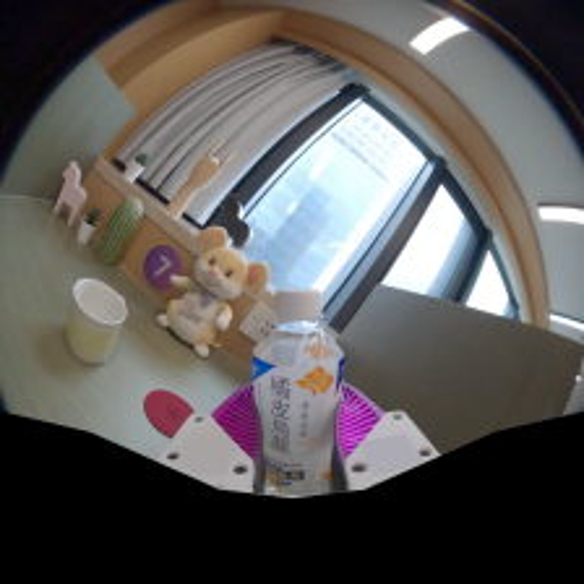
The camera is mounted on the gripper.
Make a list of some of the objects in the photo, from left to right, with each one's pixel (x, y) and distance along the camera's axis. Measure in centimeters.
1. green cactus ornament: [123, 222], 42.2 cm
2. small potted plant: [134, 168], 48.1 cm
3. purple round sign: [160, 262], 52.3 cm
4. red coaster: [165, 410], 25.6 cm
5. wooden hand figurine: [207, 168], 59.6 cm
6. plush mouse toy: [222, 272], 45.8 cm
7. white power socket: [259, 321], 58.1 cm

